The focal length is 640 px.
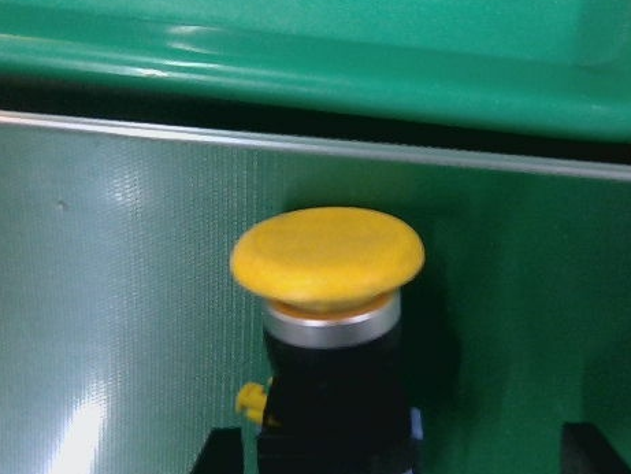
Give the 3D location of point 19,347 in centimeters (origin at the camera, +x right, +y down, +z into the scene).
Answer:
(-7.3, 2.7, 16.3)

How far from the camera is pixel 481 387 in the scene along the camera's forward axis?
15.3 cm

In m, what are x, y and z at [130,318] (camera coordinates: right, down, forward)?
(-0.045, 0.020, 0.158)

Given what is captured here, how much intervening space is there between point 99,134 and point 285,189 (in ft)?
0.145

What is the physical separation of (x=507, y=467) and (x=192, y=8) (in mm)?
162

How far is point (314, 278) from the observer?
0.127m

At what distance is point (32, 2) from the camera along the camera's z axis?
207mm

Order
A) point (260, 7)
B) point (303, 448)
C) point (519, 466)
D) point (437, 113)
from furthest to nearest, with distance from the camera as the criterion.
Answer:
point (260, 7), point (437, 113), point (519, 466), point (303, 448)

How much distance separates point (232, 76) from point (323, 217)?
0.205ft

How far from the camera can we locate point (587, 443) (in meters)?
0.135

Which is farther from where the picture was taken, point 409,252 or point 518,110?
point 518,110

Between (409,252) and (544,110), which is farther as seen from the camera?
(544,110)

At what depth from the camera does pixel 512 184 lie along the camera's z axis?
5.54 inches

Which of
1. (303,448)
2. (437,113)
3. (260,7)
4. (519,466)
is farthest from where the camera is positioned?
(260,7)

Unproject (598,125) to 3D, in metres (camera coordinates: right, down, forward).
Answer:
(0.078, -0.031, 0.172)

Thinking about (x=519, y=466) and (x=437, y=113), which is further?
(x=437, y=113)

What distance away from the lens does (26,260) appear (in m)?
0.157

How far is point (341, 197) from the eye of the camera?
0.145 metres

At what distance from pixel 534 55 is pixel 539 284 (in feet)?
0.275

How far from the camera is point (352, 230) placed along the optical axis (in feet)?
0.452

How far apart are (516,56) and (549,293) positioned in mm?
85

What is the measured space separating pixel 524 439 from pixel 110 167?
4.66 inches

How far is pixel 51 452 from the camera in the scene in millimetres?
169
